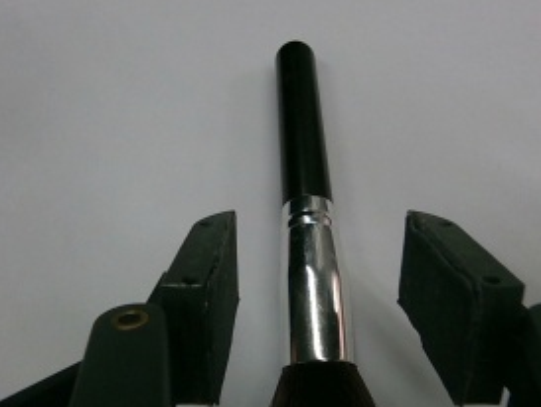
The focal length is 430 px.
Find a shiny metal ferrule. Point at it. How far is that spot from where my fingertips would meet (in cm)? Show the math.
Where the fingertips would meet: pixel (317, 243), depth ~ 11.2 cm
Shiny metal ferrule: pixel (310, 285), depth ~ 11.9 cm
Ahead = object depth - fingertip depth = 11.9 - 11.2 = 0.7 cm
Right of the fingertips ~ -0.1 cm
Down from the fingertips ~ 1.2 cm
Total distance = sqrt(ahead**2 + right**2 + down**2) = sqrt(0.7**2 + (-0.1)**2 + 1.2**2) = 1.4 cm
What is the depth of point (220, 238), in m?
0.09
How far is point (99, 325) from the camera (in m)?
0.07
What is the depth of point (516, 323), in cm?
7.0
